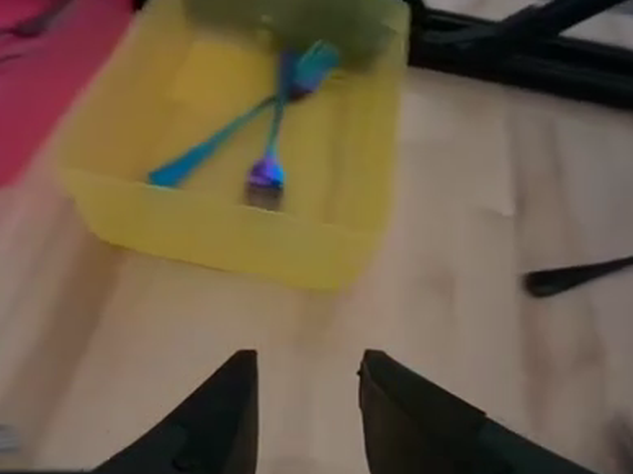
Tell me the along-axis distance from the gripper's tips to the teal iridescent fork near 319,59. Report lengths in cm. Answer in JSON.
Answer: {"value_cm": 37.9}
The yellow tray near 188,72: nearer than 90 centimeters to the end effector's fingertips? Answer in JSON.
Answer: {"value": true}
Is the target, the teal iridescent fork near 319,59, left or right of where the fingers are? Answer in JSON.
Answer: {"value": "right"}
